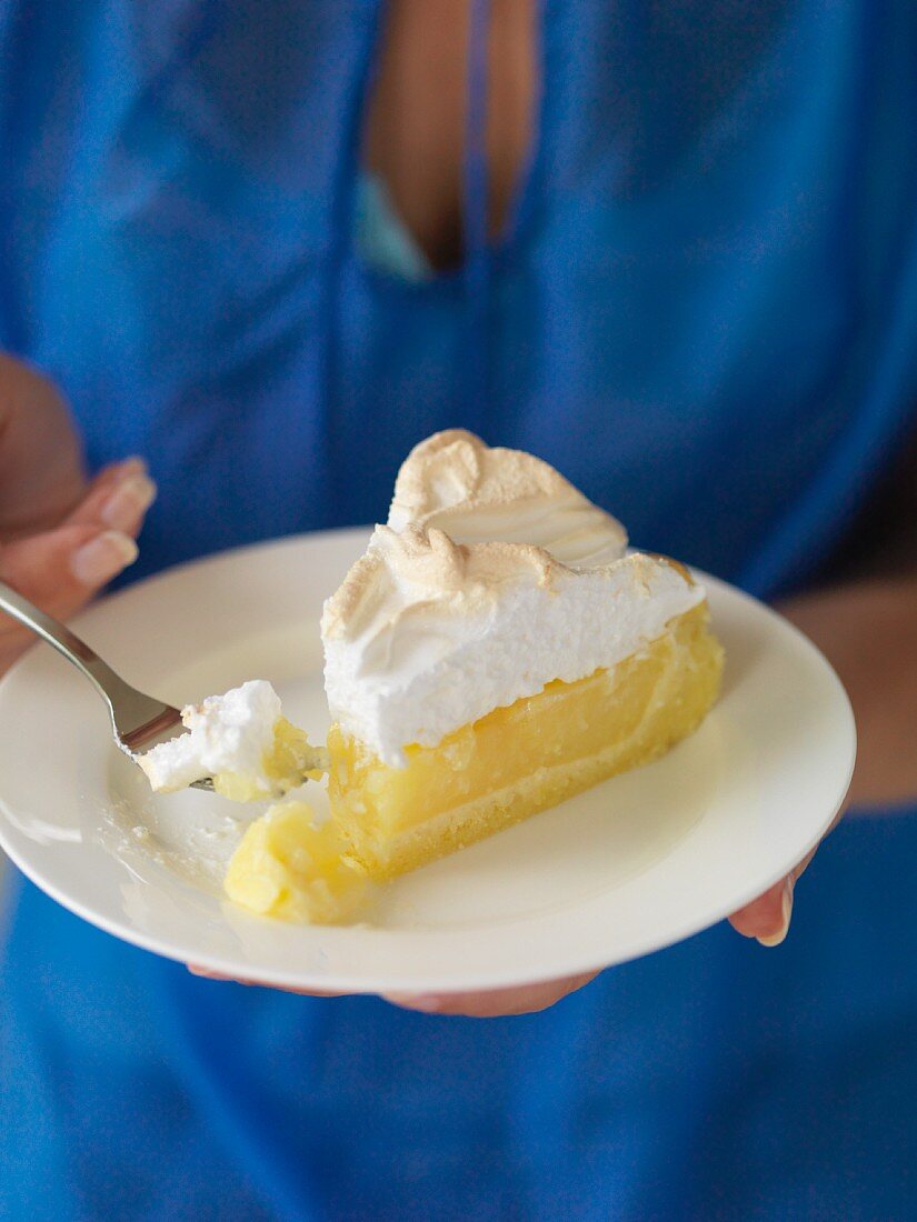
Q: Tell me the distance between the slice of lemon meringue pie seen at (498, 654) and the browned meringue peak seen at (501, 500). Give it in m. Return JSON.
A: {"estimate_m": 0.048}
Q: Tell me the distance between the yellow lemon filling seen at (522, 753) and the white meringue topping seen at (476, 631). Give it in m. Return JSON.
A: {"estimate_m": 0.038}
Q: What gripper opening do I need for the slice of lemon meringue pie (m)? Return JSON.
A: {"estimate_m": 0.082}
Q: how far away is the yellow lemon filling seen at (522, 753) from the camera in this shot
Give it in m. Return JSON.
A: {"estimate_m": 0.427}
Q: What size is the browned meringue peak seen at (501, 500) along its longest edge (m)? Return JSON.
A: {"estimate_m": 0.059}
